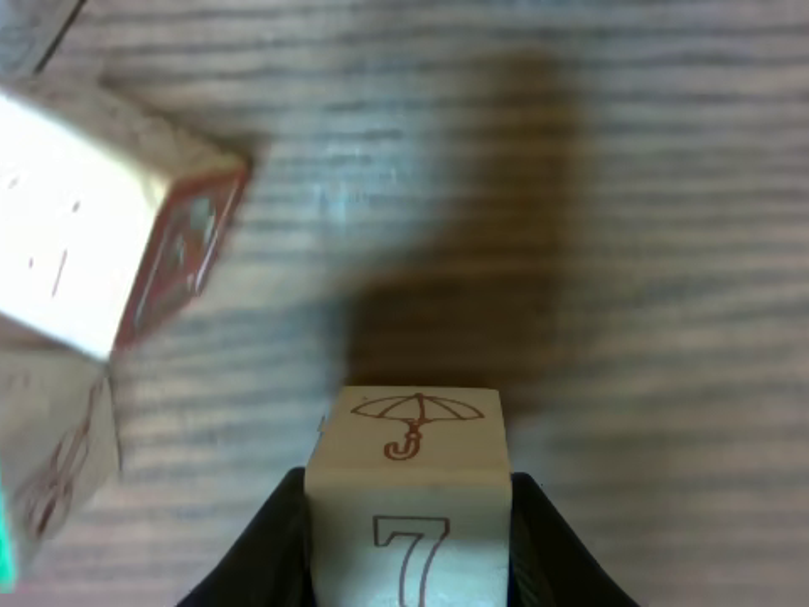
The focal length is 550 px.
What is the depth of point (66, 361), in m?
0.111
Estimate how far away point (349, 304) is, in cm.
10.5
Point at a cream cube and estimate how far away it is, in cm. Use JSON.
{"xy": [4, 415], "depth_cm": 9.2}
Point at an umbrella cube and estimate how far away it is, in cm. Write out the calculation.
Pixel: (408, 471)
Opposite edges: (307, 496), (511, 496)
Span in the image = 511 - 307 = 204 px
True span ≈ 2.8 cm
Distance from the camera = focal length × true span / span in the image = 550 × 2.8 / 204 = 7.5 cm
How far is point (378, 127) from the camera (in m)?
0.094
